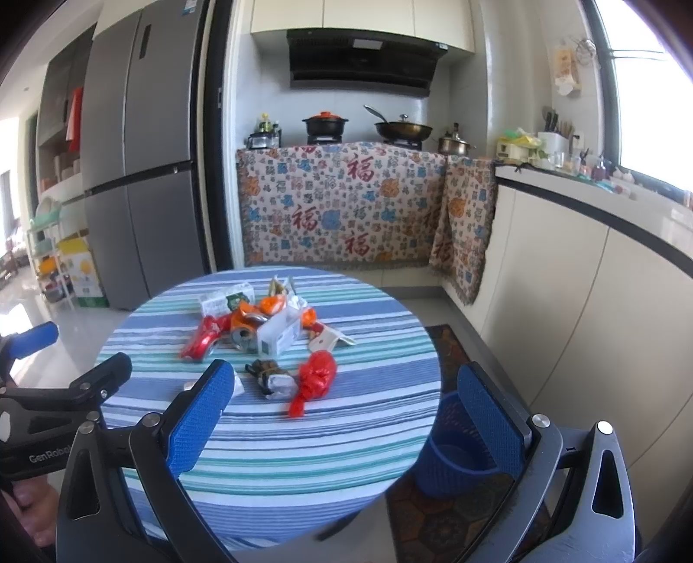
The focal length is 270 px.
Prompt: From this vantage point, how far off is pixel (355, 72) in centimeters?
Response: Approximately 114.7 cm.

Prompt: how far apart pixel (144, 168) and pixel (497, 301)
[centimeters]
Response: They're about 158.9 cm apart.

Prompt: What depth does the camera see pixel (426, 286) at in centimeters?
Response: Roughly 136.5 cm.

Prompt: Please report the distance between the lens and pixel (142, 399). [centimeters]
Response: Maybe 28.9 cm.

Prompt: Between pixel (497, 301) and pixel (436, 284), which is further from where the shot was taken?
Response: That would be pixel (436, 284).

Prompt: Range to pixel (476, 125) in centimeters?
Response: It's roughly 113.8 cm from the lens.

